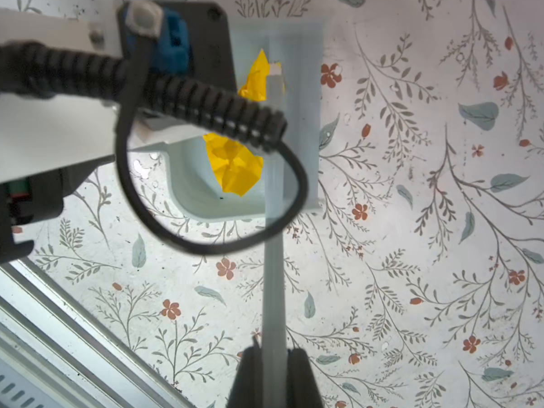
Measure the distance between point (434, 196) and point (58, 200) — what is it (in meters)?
0.255

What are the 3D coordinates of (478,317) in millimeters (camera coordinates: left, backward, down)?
(-198, -291, 101)

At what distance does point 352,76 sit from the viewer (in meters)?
0.219

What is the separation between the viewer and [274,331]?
89mm

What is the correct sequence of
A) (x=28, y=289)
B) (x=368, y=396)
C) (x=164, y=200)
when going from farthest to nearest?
(x=368, y=396)
(x=28, y=289)
(x=164, y=200)

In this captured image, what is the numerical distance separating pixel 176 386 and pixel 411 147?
0.300 meters

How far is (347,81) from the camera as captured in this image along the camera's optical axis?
0.220m

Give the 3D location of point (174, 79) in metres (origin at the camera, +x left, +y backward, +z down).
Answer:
(0.023, -0.071, -0.028)

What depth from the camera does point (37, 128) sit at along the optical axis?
95mm

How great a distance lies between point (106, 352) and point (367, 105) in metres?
0.308

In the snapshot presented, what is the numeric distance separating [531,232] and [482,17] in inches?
6.93

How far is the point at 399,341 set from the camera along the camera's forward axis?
0.974 ft

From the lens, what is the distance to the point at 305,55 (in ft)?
0.702

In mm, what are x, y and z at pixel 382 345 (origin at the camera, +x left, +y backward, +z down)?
(-107, -298, 127)

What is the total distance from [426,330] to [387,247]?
9.6cm

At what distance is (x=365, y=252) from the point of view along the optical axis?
0.266 m

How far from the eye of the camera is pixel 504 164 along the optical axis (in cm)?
24.4

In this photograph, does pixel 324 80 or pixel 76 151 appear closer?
pixel 76 151

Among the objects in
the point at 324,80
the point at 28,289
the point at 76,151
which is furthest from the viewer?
the point at 28,289

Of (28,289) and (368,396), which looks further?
(368,396)

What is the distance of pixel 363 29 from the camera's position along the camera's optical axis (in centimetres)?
21.0

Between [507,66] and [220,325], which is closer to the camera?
[507,66]

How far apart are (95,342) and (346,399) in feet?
0.824
